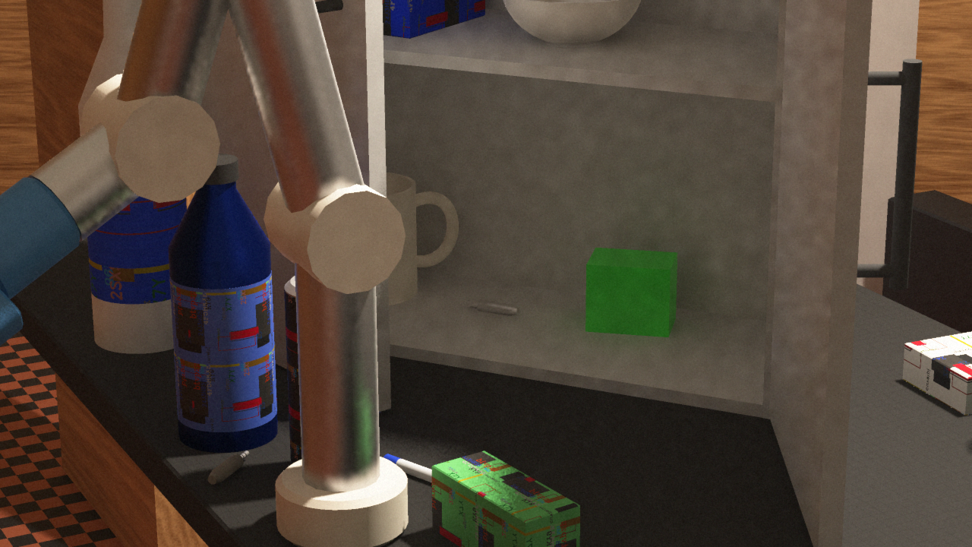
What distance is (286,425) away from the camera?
4.673ft

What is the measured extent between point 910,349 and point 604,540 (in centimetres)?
34.8

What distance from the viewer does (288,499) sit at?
1235 mm

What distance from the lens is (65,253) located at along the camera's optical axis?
1.149 m

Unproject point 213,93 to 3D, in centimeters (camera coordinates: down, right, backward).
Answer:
(-13.4, -20.2, -151.8)

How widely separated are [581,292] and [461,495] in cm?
45.0

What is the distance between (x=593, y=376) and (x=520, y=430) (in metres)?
0.094

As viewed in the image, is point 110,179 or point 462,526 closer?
point 110,179

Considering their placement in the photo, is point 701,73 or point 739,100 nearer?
point 701,73

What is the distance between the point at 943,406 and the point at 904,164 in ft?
1.104

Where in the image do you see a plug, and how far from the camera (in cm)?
(227,468), 133.6 cm

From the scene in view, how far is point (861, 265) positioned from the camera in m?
1.189

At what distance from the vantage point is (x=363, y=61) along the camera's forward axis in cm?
135.9

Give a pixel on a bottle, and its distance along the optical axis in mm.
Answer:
[222, 320], 1349 mm

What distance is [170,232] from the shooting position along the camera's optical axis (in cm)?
154.1

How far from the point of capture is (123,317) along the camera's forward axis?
1.549 m

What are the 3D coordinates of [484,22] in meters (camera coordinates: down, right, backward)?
(-0.192, -0.001, -1.565)

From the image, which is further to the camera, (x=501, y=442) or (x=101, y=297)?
(x=101, y=297)

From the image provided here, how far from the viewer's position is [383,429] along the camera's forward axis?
1.416 metres
